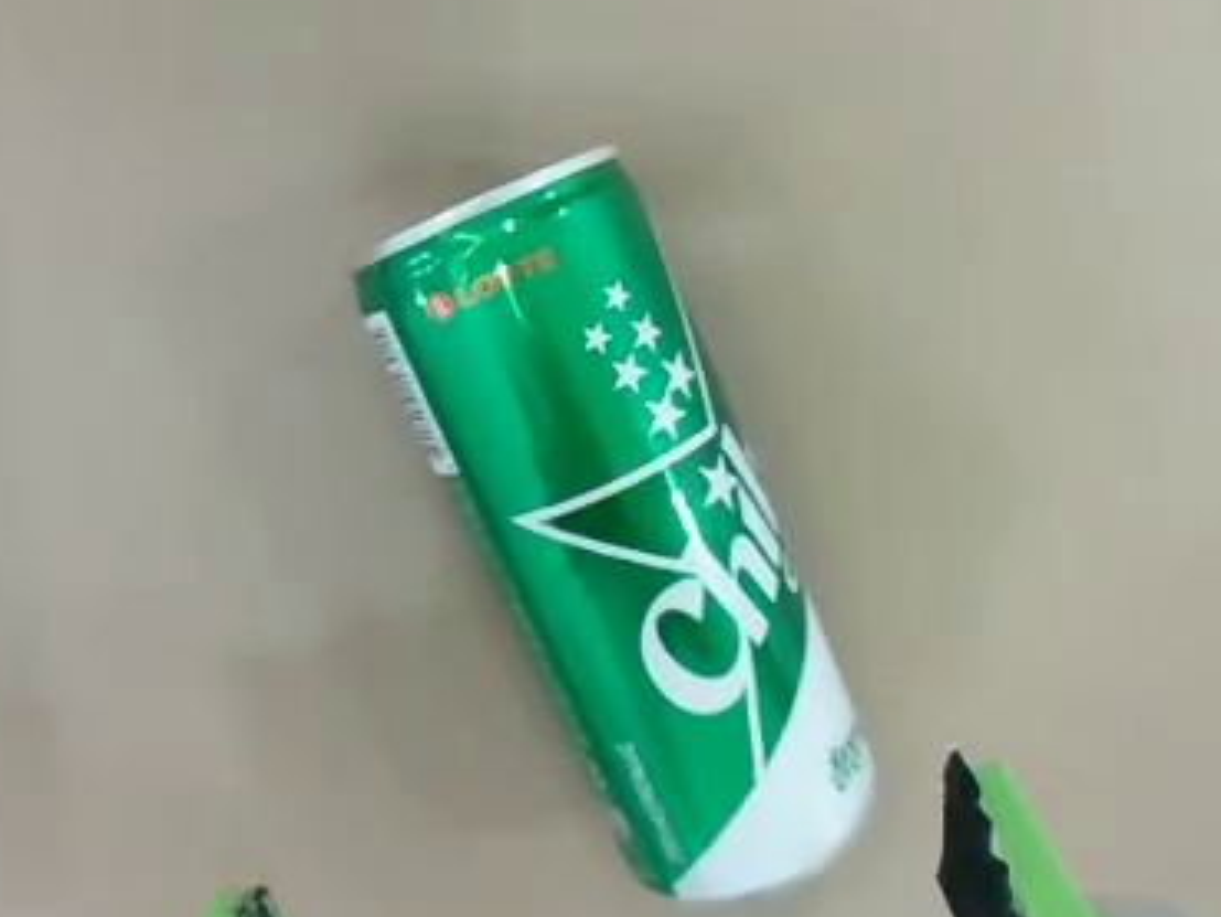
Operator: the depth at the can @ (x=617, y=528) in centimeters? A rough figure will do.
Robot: Approx. 19cm.
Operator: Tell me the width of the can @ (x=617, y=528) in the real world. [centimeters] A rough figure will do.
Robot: Approx. 5cm.
